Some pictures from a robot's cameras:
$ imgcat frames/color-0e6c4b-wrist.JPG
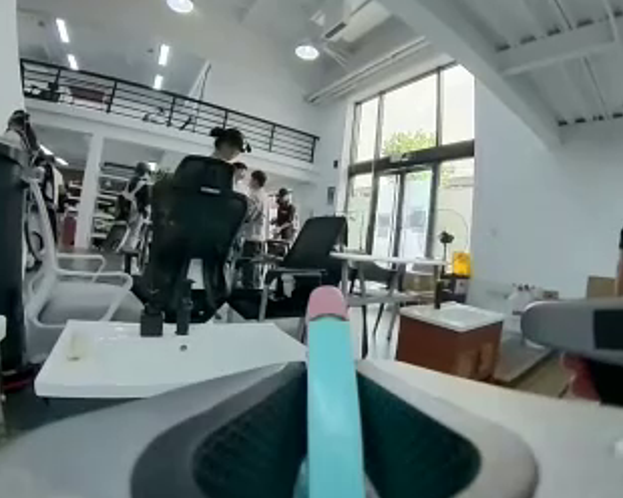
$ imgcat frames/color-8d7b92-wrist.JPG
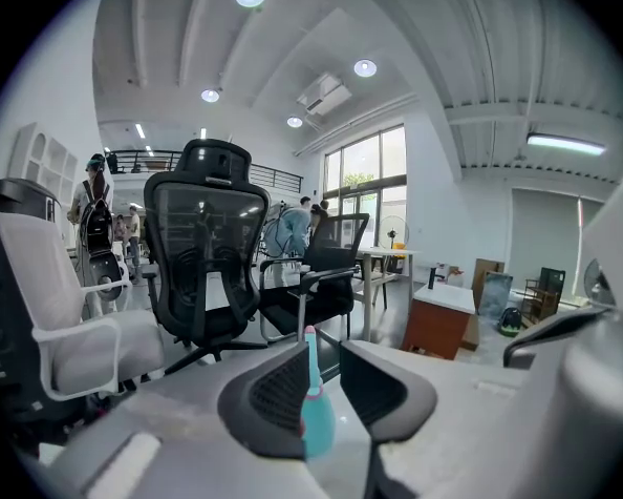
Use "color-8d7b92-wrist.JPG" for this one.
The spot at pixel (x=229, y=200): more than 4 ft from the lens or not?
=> No
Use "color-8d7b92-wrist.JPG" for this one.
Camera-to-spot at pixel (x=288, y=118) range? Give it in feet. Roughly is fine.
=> 14 ft
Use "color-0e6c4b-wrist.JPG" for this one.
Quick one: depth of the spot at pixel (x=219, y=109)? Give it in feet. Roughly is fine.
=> 19 ft
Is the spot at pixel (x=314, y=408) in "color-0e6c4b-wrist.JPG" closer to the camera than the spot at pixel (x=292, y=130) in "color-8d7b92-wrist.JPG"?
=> Yes
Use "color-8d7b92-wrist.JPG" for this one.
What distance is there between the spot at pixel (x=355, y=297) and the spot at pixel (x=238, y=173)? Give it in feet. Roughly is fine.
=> 3 ft
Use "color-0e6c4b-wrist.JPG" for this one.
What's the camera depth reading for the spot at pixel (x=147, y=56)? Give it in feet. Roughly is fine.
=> 16 ft
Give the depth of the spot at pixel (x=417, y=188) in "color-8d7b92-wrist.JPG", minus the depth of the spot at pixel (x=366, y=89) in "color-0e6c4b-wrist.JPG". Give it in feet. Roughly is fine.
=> -8 ft
